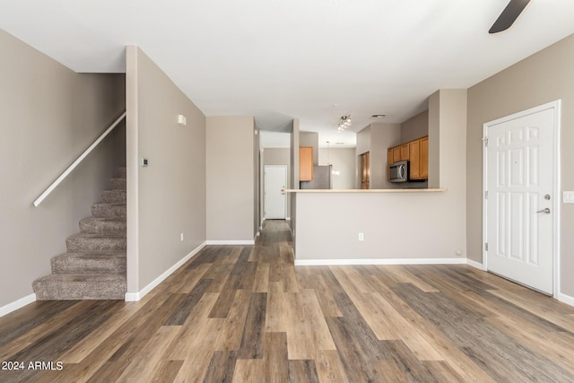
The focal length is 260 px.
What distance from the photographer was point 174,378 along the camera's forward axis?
1.52 metres

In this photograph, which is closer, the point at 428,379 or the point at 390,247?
the point at 428,379

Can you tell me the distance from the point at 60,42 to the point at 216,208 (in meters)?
3.30

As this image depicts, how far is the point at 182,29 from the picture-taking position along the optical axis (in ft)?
7.63

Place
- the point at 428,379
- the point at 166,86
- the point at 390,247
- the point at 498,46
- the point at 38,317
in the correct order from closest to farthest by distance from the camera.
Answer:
1. the point at 428,379
2. the point at 38,317
3. the point at 498,46
4. the point at 166,86
5. the point at 390,247

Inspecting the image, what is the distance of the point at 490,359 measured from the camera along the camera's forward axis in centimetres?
170

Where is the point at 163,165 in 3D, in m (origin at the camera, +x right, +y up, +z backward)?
(-1.55, 0.33, -3.27)

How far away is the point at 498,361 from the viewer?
1.67m

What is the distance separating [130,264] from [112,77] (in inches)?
115

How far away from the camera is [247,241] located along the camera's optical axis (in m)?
5.18

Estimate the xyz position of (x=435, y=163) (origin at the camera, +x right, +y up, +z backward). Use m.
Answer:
(2.27, 0.43, -3.96)

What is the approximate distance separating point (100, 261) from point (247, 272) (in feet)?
5.51

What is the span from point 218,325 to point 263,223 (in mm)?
5855

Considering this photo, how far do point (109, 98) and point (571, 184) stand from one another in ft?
18.4

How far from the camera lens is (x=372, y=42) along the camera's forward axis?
8.37ft

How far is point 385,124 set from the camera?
5906 millimetres

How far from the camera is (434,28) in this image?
7.64ft

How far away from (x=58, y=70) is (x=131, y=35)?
3.86 ft

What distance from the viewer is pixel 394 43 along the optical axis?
257 cm

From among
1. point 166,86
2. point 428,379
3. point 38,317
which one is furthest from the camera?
point 166,86

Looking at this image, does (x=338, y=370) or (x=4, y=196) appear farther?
(x=4, y=196)

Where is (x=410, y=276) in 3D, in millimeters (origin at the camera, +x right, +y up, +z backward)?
(1578, -1090, -3318)

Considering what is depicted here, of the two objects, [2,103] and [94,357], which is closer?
[94,357]
